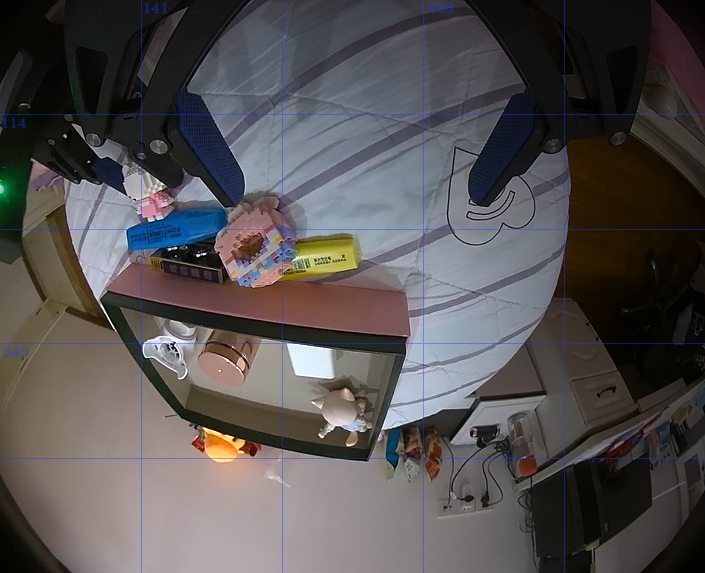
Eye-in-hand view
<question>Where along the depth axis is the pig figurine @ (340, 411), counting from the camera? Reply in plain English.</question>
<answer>The camera is 263 millimeters from the pig figurine @ (340, 411).</answer>
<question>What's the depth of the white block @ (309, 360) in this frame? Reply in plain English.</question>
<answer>It's 229 millimeters away.</answer>
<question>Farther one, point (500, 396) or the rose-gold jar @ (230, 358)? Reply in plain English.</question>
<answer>I think point (500, 396).</answer>
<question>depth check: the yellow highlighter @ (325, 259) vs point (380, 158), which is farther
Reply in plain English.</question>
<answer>It's the yellow highlighter @ (325, 259).</answer>
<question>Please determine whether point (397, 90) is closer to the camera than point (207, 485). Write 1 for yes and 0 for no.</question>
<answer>1</answer>
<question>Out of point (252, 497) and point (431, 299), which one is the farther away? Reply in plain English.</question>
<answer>That's point (252, 497).</answer>
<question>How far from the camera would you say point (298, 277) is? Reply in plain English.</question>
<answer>Somewhere near 197 millimeters.</answer>
